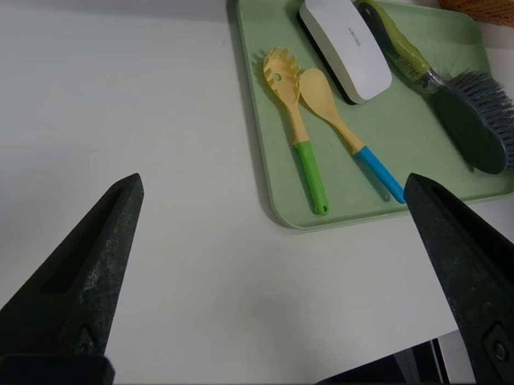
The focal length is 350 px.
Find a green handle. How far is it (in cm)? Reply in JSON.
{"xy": [304, 148], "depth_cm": 35.4}
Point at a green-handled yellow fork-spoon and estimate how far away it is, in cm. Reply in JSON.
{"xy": [282, 77], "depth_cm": 36.5}
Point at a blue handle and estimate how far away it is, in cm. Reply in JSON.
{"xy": [365, 156], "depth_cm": 38.0}
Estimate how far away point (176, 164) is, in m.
0.321
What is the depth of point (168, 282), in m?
0.300
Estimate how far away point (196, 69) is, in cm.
34.5
